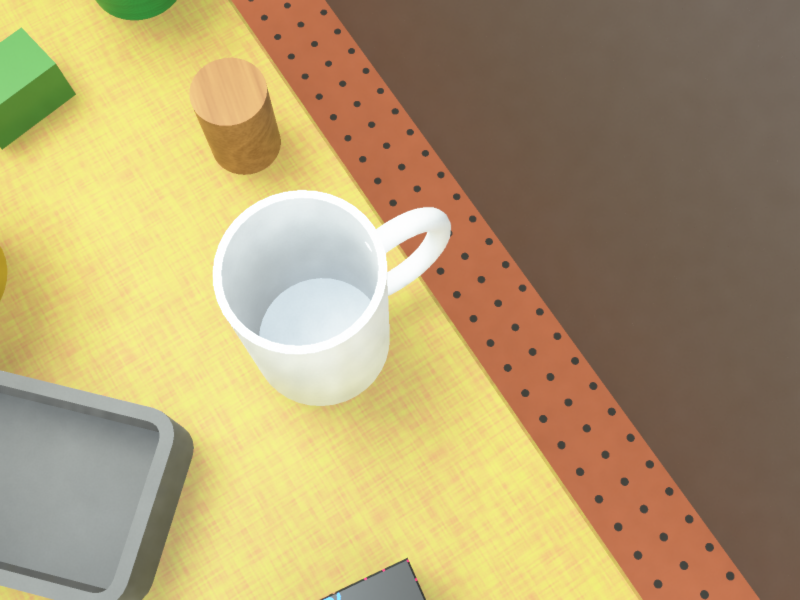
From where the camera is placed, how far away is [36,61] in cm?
43.4

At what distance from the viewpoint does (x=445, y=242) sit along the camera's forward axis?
38.2 cm

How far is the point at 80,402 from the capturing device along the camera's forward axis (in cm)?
37.2

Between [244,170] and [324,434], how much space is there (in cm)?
14.0

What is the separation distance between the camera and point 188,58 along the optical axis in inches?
18.42

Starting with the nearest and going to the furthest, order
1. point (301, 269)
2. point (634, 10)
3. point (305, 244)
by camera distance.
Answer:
point (305, 244) → point (301, 269) → point (634, 10)

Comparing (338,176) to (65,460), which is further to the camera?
(338,176)

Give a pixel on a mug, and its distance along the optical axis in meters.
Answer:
(318, 289), 0.423 meters

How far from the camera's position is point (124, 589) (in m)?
0.349

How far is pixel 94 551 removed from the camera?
0.386 meters

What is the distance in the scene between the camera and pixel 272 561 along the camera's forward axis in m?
0.388

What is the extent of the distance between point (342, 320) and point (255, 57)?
0.156 metres

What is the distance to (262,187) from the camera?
444 millimetres

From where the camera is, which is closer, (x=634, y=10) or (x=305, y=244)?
(x=305, y=244)

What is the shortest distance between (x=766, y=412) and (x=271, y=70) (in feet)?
1.765

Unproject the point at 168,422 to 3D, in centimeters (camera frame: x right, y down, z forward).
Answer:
(-9.8, 5.2, 37.0)

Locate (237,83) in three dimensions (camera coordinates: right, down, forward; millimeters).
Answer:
(-75, -100, 406)

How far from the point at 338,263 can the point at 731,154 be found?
0.342 metres
